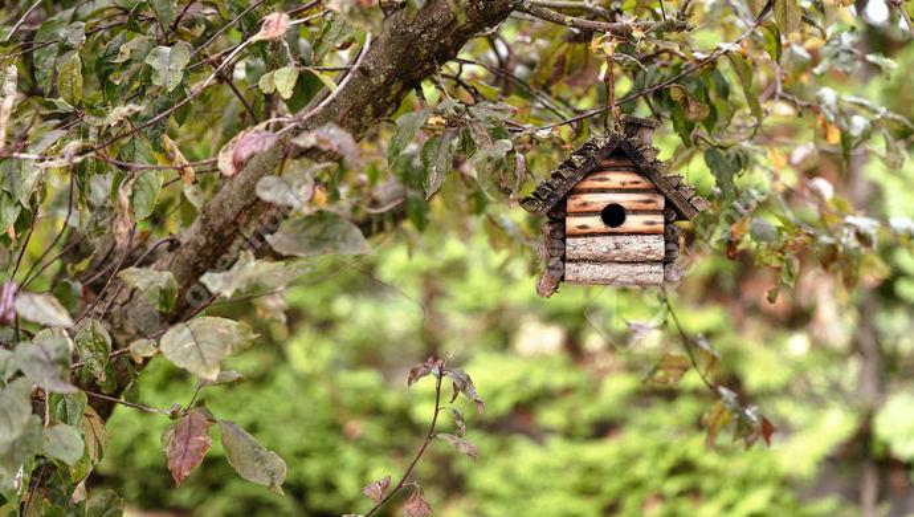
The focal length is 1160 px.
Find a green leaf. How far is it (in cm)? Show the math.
Position in the image: (252, 276)
Edge pixels: (202, 281), (306, 267)
Size in the image = sqrt((306 - 202)^2 + (281 - 267)^2) = 105 px
Physical size ≈ 7.6 cm
Depth = focal length * physical size / size in the image = 1160 * 7.6 / 105 = 84.0 cm
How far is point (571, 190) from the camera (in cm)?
103.9
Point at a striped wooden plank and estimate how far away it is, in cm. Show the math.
Position in the image: (613, 198)
Edge pixels: (568, 202), (662, 200)
Size in the image = sqrt((662 - 568)^2 + (202 - 200)^2) = 94 px
Physical size ≈ 8.5 cm
Depth = focal length * physical size / size in the image = 1160 * 8.5 / 94 = 104.9 cm
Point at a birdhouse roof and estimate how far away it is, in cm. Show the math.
Position in the image: (592, 163)
Edge pixels: (523, 198), (706, 200)
Size in the image = sqrt((706 - 523)^2 + (200 - 198)^2) = 183 px
Physical size ≈ 16.2 cm
Depth = focal length * physical size / size in the image = 1160 * 16.2 / 183 = 102.7 cm
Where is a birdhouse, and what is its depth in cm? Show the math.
Position in the image: (612, 214)
Edge pixels: (545, 297), (657, 123)
Size in the image = sqrt((657 - 545)^2 + (297 - 123)^2) = 207 px
Physical size ≈ 18.7 cm
Depth = focal length * physical size / size in the image = 1160 * 18.7 / 207 = 104.8 cm
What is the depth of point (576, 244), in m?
1.048
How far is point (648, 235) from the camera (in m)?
1.045
